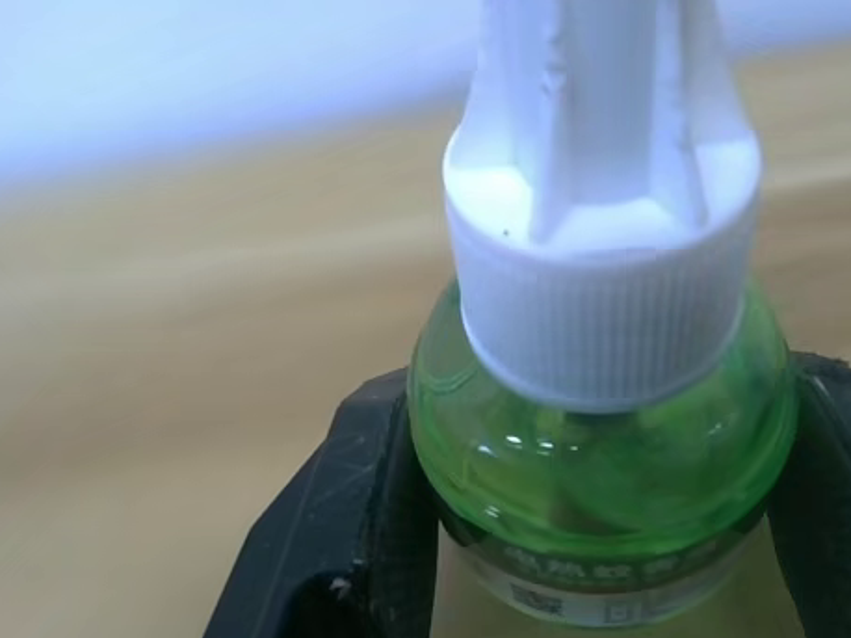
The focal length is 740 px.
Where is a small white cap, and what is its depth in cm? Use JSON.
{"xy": [601, 170], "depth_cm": 5.5}
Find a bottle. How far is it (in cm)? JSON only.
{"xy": [604, 402], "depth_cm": 6.2}
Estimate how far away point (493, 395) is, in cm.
6.8
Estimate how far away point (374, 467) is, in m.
0.069
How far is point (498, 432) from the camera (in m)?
0.069
